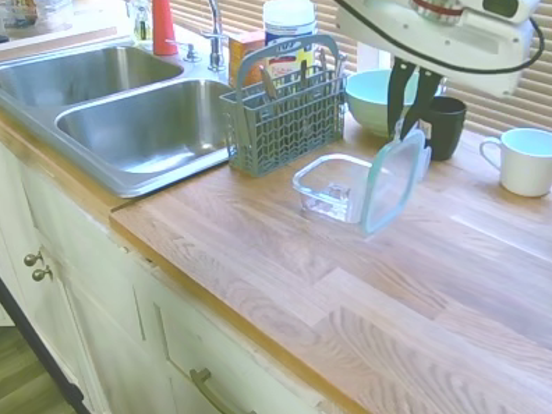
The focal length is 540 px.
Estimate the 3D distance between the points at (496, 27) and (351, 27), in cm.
15.0
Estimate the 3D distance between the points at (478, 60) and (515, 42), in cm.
3.9
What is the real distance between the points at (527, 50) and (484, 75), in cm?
4.8
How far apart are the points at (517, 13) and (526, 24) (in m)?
0.019
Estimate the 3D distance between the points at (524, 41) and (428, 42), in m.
0.092
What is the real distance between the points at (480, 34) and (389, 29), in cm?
9.0
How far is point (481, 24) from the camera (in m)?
0.498
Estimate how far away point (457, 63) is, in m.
0.530
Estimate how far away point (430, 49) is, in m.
0.536
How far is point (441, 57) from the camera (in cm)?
53.5
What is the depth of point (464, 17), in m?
0.503
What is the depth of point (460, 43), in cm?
51.9
